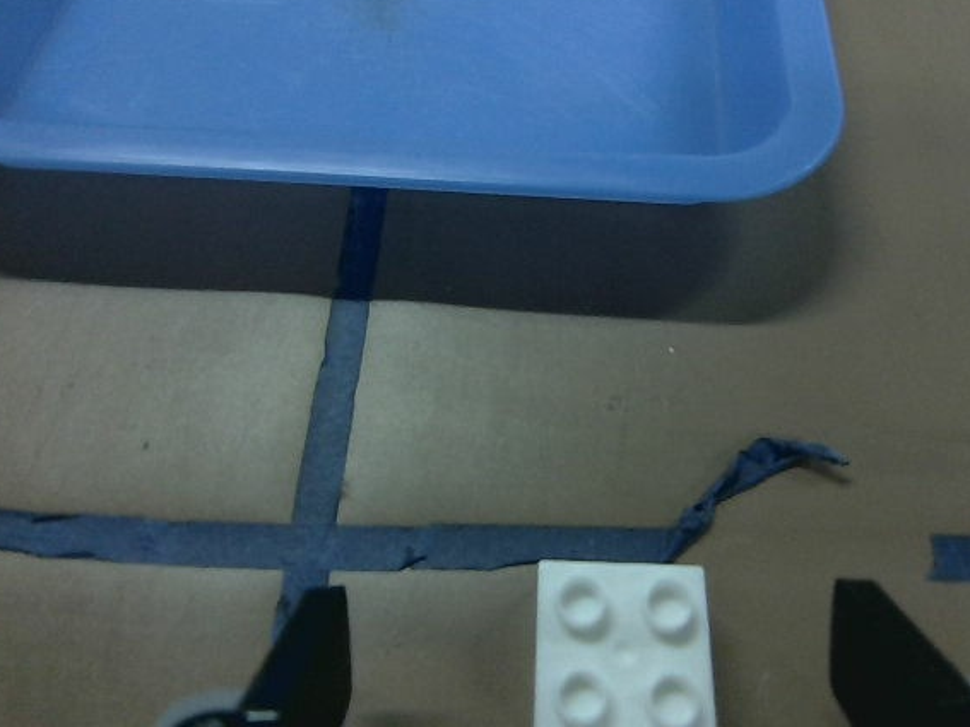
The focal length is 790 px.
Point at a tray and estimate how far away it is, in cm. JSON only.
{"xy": [594, 52], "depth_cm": 25.9}
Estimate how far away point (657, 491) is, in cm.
18.1
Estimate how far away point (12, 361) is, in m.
0.20
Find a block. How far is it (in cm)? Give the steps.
Pixel: (620, 628)
Edge pixels: (538, 644), (709, 644)
Size in pixels = 709 - 538 = 171 px
Physical size: about 3.1 cm
Distance from the camera = focal length * physical size / size in pixels = 790 * 3.1 / 171 = 14.3 cm
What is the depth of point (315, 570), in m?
0.17
